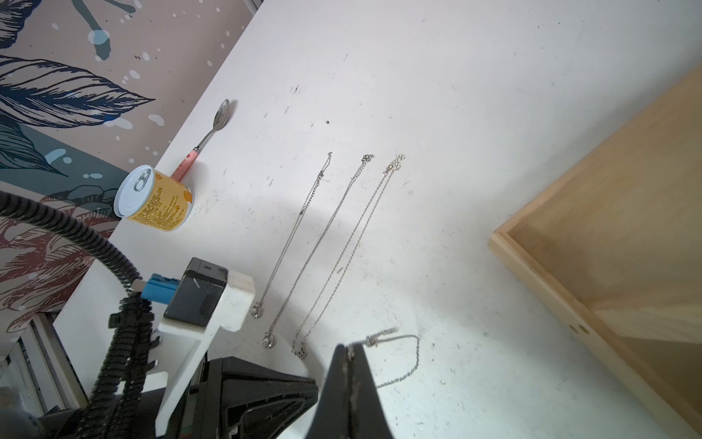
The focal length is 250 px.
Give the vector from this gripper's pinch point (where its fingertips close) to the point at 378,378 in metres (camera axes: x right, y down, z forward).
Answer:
(0.025, 0.079, 0.117)

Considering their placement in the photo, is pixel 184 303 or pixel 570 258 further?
pixel 570 258

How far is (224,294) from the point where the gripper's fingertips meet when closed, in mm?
104

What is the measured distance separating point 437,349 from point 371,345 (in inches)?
2.22

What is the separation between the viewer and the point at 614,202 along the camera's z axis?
19.3 cm

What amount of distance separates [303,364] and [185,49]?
0.599 meters

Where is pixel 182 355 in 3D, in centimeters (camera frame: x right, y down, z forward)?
(-10.9, 8.4, 16.1)

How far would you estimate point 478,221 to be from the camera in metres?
0.226

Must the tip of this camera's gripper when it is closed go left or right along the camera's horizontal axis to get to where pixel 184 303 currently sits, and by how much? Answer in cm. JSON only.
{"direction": "left", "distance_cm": 10.1}

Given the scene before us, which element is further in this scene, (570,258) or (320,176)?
(320,176)

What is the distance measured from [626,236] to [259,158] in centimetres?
39.7

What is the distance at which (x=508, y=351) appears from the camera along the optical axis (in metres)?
0.187

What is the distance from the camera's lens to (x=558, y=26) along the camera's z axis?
26.5 cm

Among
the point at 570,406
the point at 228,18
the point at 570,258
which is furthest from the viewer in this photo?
the point at 228,18

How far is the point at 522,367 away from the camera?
181 mm

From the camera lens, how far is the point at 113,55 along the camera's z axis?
42.3cm

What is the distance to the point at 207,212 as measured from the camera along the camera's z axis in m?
0.365

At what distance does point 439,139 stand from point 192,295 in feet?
0.852

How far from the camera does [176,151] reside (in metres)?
0.452

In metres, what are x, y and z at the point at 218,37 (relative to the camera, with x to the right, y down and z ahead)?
(-0.290, -0.371, 0.547)

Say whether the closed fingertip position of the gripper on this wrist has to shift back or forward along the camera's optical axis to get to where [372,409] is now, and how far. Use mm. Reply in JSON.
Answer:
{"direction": "back", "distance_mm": 31}

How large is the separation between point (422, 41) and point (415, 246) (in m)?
0.262

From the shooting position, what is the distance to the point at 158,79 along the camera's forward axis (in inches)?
19.01

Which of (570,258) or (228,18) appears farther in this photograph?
(228,18)

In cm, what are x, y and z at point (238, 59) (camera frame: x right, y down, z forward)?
(-21.9, -29.1, 48.8)

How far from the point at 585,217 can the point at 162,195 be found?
47.2 centimetres

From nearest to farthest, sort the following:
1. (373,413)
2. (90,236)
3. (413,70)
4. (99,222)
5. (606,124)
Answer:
1. (373,413)
2. (90,236)
3. (606,124)
4. (413,70)
5. (99,222)
